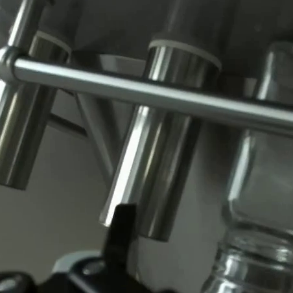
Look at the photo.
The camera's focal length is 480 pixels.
The camera sees pixel [268, 67] at a depth of 16.0 centimeters.
The picture puts pixel [232, 12] at a depth of 15.2 centimeters.
Pixel [234, 39] appears at a camera distance of 17.3 centimeters.
The straight-line distance between pixel [234, 39] and pixel [282, 155] is 4.6 centimeters.
The z-distance from the camera to pixel [282, 191] is 15.8 centimeters.
